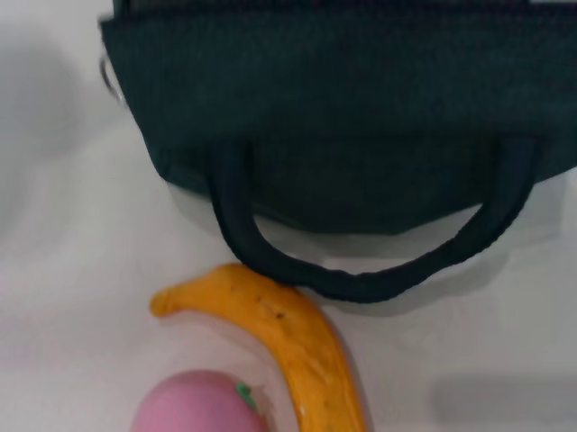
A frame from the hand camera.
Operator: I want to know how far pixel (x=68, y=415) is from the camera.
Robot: 29.6 centimetres
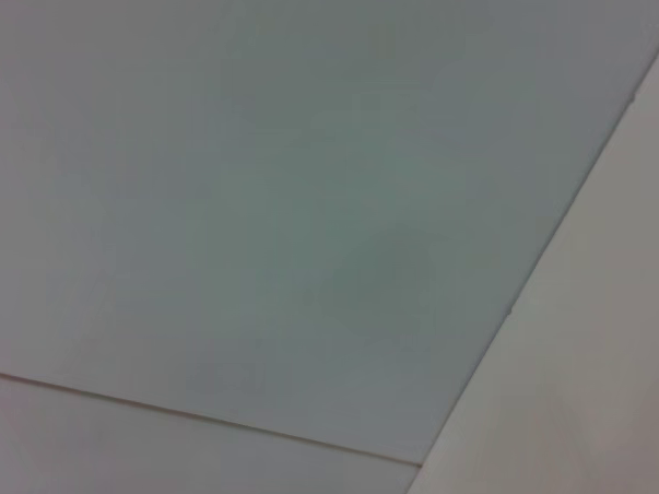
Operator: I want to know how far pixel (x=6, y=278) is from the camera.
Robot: 36.6 centimetres
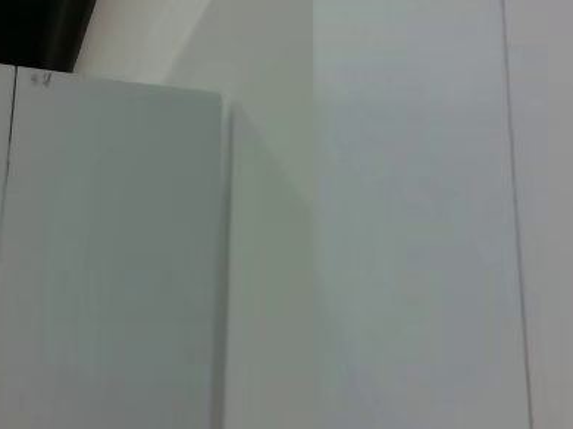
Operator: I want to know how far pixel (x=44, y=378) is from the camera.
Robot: 126.5 centimetres
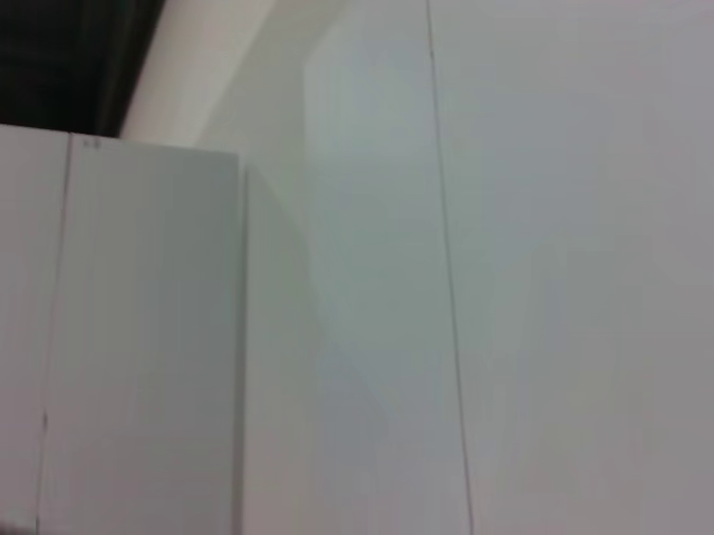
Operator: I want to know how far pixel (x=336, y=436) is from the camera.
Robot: 86.1 centimetres
